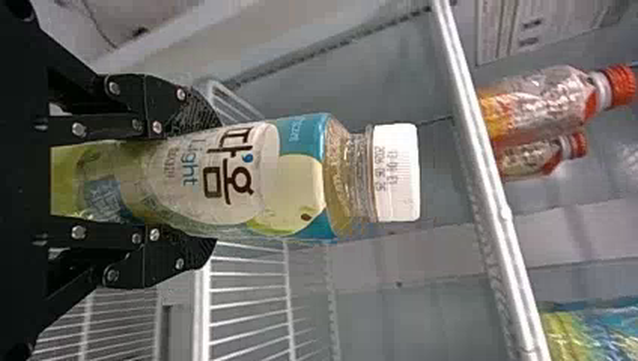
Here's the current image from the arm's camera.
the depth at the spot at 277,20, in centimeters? It's roughly 34.8 centimeters from the lens.
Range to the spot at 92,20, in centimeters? It's 105.8 centimeters away.
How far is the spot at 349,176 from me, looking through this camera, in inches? It's about 4.9 inches away.
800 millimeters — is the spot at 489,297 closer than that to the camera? Yes.
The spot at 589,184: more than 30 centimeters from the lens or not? Yes.
